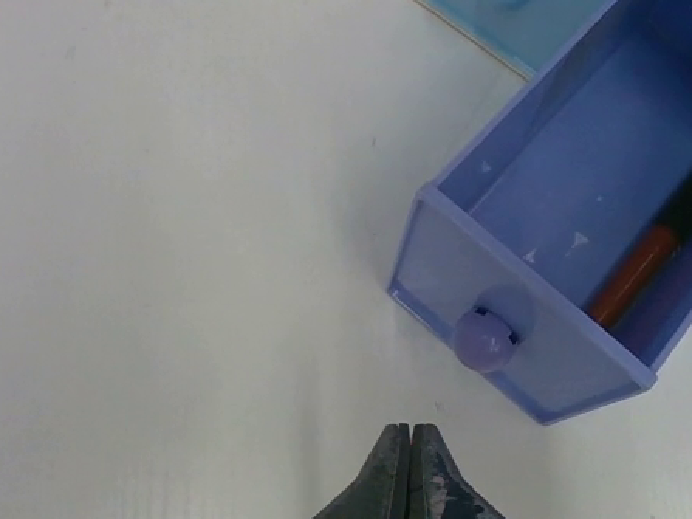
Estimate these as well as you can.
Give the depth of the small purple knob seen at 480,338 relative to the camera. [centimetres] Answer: 19.4 centimetres
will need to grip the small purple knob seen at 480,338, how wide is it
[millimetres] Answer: 19 millimetres
